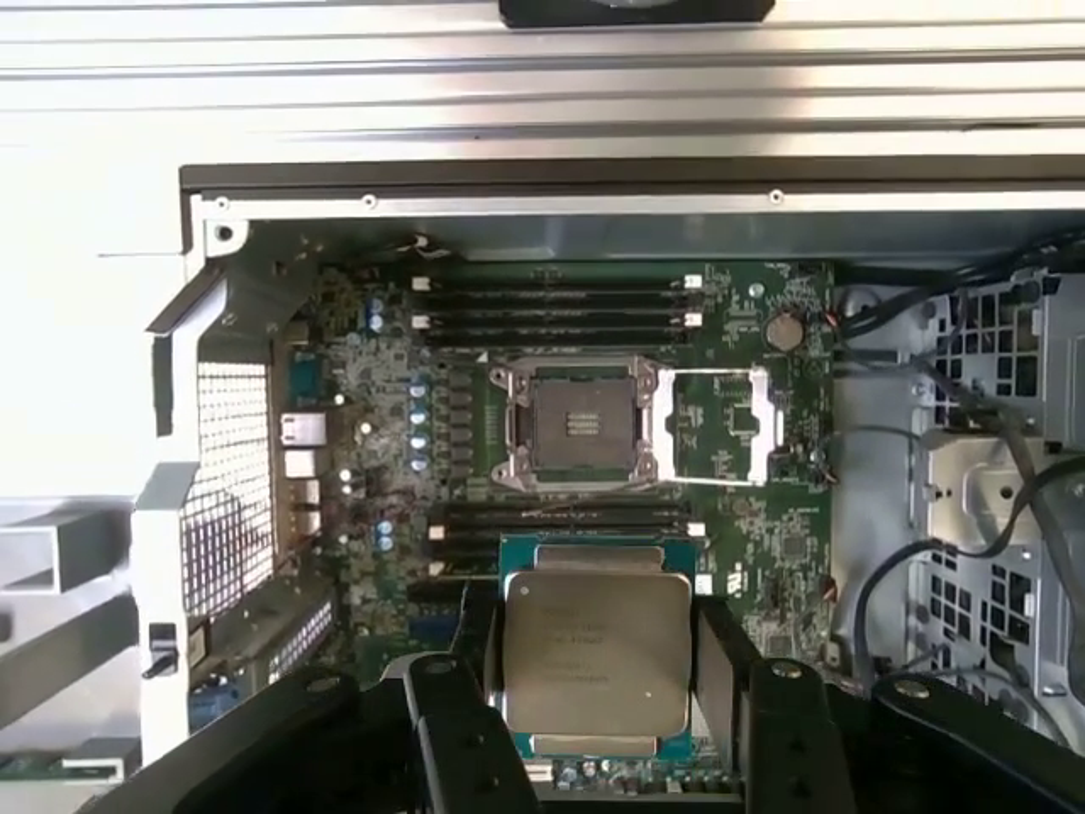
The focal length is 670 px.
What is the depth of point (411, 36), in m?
0.389
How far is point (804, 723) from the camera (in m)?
0.094
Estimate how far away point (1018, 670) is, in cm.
32.0
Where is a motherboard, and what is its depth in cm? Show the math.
Location: (612, 399)
Opposite edges: (333, 461), (823, 455)
Span in the image = √((823 - 333)² + (461 - 455)²) = 490 px
Actual span ≈ 27.8 cm
Depth = focal length · actual span / span in the image = 670 · 27.8 / 490 = 38.0 cm
